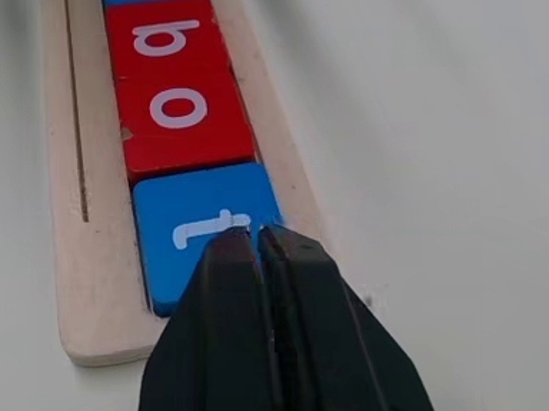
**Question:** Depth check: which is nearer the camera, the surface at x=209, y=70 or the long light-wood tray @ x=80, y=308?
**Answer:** The long light-wood tray @ x=80, y=308.

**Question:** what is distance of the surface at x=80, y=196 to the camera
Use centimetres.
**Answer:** 13.9 centimetres.

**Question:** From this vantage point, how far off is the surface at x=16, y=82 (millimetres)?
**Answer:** 178 millimetres.

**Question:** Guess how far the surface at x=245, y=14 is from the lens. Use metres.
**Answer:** 0.193 metres.

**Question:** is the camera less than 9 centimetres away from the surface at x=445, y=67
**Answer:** No.

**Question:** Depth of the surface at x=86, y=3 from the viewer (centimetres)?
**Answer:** 17.8 centimetres.

